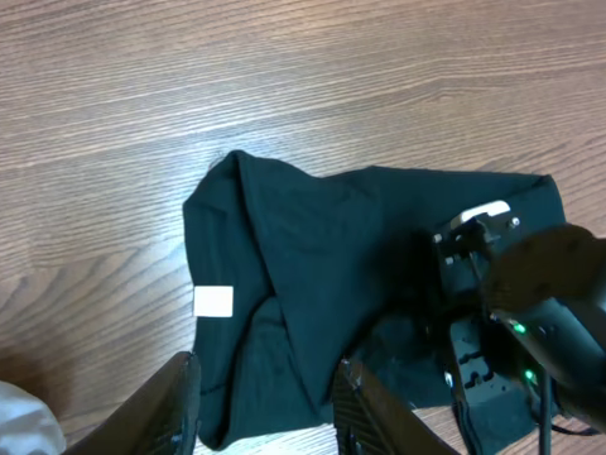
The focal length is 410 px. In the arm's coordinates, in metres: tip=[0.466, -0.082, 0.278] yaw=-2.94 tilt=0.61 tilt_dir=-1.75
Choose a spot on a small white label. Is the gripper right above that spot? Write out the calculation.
Small white label: pixel (211, 296)
Going straight down, the gripper lands at: (188, 298)
Offset right in the image ≈ 0.020 m
Offset up in the image ≈ 0.002 m
Image right, in the arm's axes = (cos(yaw), sin(yaw)) = (cos(-2.94), sin(-2.94)) = (-0.980, -0.200)
Image up, in the arm's axes = (-sin(yaw), cos(yaw)) = (0.200, -0.980)
Move = offset right × image right + offset up × image up = 0.020 × (-0.980, -0.200) + 0.002 × (0.200, -0.980) = (-0.019, -0.006) m
New position = tip + move = (0.466, -0.082) + (-0.019, -0.006) = (0.447, -0.088) m
Distance to move = √((-0.019)² + (-0.006)²) = 0.01992 m
Lined up (within 0.02 m)? 0.01992 < 0.02, so yes
